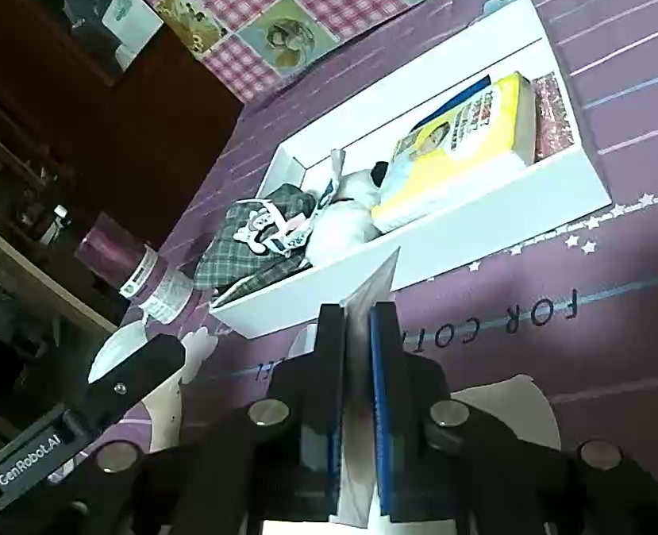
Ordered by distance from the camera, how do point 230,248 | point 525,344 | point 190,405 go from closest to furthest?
1. point 525,344
2. point 230,248
3. point 190,405

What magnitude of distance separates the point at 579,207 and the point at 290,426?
0.177 meters

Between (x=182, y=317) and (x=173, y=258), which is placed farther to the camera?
(x=173, y=258)

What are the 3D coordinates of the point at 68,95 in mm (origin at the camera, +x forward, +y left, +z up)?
(983, 623, 382)

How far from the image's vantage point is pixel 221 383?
13.98 inches

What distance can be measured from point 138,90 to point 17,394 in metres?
3.420

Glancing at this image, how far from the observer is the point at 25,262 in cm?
193.2

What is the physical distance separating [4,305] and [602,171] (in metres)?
3.975

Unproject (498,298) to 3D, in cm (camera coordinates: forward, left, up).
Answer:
(22.2, -7.9, -1.6)

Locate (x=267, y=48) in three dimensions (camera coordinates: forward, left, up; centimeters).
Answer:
(69.1, 9.7, 33.3)

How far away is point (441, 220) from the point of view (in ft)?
0.741

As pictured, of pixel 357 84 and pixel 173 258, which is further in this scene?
pixel 173 258

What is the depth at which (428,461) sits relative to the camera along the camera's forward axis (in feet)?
0.264

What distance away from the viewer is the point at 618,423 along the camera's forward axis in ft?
0.478

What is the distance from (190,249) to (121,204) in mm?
856

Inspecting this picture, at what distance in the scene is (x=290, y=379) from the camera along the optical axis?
99mm

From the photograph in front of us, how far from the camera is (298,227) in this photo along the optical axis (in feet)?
1.059

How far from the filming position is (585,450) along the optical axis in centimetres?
7.2

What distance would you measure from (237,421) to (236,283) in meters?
0.247

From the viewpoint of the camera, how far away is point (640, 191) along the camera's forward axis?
0.189 m

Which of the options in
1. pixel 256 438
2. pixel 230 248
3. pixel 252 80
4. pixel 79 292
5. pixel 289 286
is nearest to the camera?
pixel 256 438

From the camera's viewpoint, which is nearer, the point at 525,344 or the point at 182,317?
the point at 525,344

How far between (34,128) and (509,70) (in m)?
1.302
